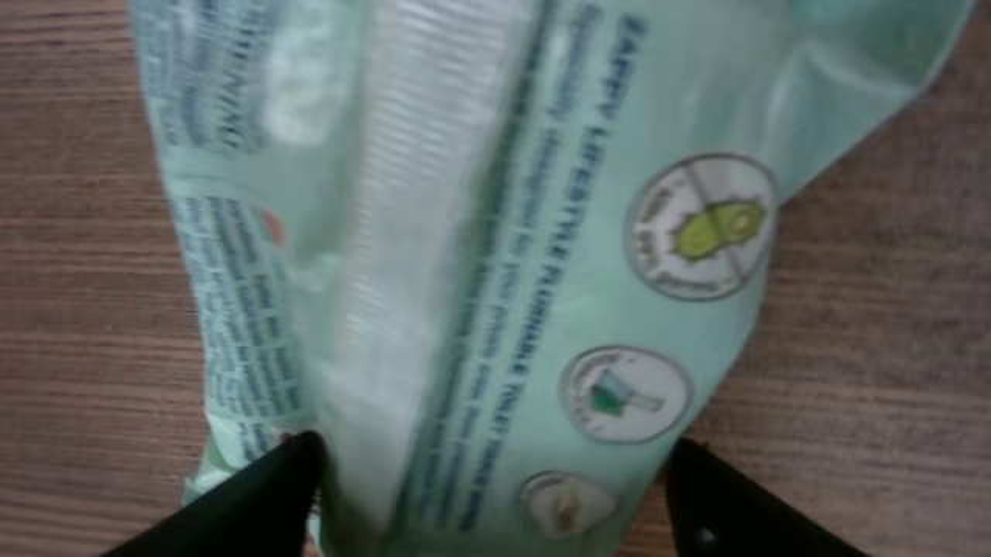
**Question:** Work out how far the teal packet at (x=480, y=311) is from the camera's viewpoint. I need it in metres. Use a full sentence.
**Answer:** In this image, the depth of the teal packet at (x=480, y=311) is roughly 0.068 m.

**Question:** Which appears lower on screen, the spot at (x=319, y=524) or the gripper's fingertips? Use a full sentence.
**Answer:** In the shot, the spot at (x=319, y=524) appears lower than the gripper's fingertips.

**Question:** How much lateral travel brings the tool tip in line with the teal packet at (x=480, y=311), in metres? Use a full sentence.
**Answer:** The lateral move that lines the hand up with the teal packet at (x=480, y=311) is 0.001 m to the left.

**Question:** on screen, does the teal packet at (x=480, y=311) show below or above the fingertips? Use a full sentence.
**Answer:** The teal packet at (x=480, y=311) appears above the fingertips in the photo.

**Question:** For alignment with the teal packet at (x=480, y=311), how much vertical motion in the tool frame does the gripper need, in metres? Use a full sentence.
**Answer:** In the eye-in-hand camera, the up/down gap between the gripper's aim and the teal packet at (x=480, y=311) is 0.039 m up.

